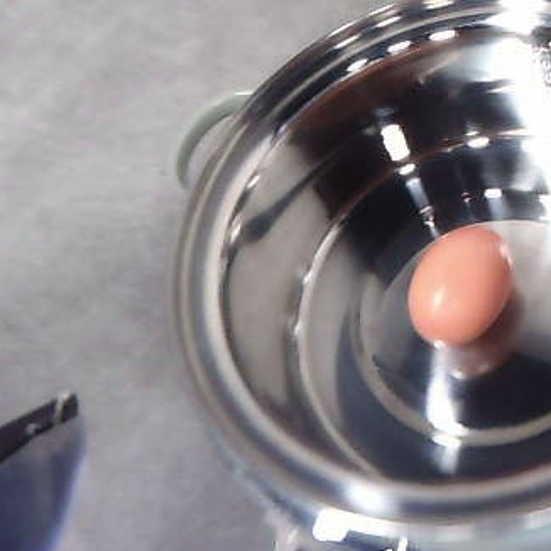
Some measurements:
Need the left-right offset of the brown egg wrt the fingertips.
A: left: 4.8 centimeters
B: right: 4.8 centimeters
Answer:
B
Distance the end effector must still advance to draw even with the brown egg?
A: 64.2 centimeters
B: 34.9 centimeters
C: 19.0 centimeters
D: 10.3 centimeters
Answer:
C
